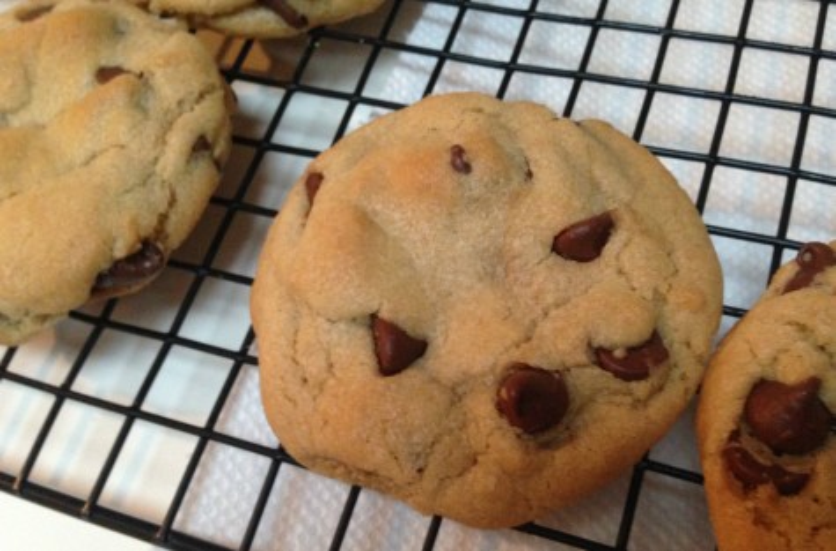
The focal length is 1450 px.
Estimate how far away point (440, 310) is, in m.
0.245
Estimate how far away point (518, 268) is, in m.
0.246
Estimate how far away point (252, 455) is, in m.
0.270
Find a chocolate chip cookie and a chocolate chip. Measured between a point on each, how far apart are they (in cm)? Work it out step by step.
Chocolate chip cookie: at (481, 308), depth ≈ 24.3 cm
Chocolate chip: at (761, 470), depth ≈ 22.5 cm
Gap across the image ≈ 4.9 cm
Depth gap = 24.3 − 22.5 = 1.8 cm
Total distance = √(gap across the image² + depth gap²) = √(4.9² + 1.8²) = 5.2 cm
